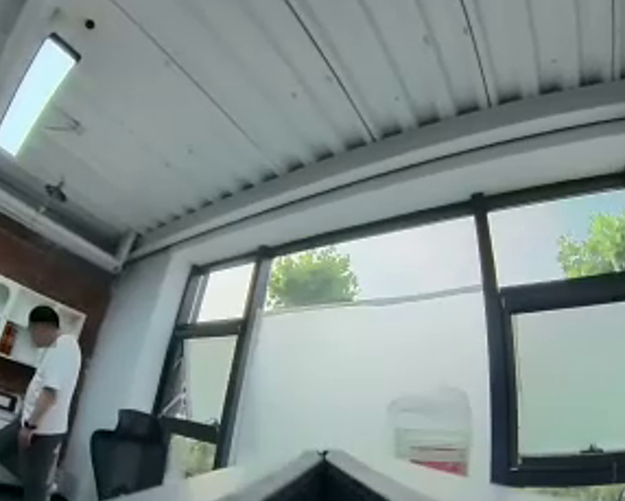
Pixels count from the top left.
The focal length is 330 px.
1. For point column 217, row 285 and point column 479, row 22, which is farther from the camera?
point column 217, row 285
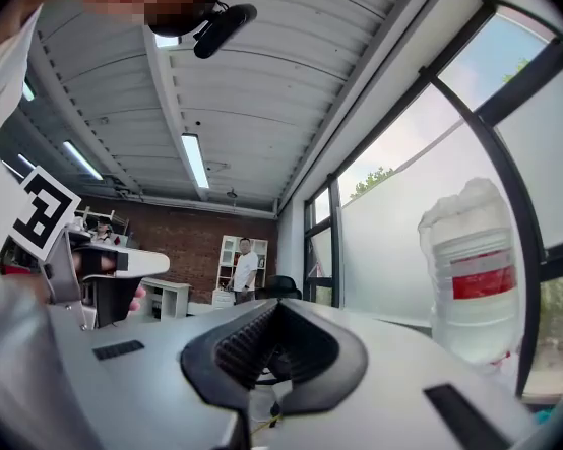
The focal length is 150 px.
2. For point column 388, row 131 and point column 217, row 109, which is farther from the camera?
point column 217, row 109
